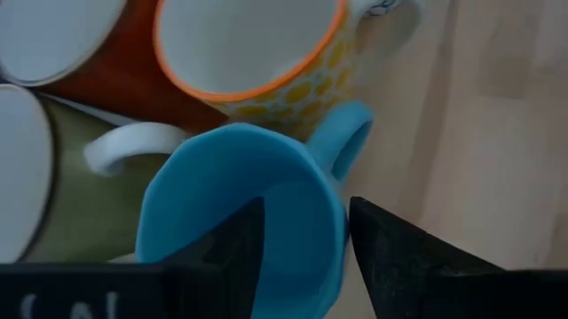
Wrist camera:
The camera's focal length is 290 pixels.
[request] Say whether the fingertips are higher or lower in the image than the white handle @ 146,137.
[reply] Lower.
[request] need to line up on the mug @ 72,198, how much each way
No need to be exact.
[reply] Left by 10 cm / up by 0 cm.
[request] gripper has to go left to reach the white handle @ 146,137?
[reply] Yes.
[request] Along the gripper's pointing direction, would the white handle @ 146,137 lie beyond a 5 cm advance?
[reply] No.
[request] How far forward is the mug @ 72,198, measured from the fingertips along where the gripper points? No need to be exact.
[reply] 1 cm.
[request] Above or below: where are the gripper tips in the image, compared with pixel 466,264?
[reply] Above.
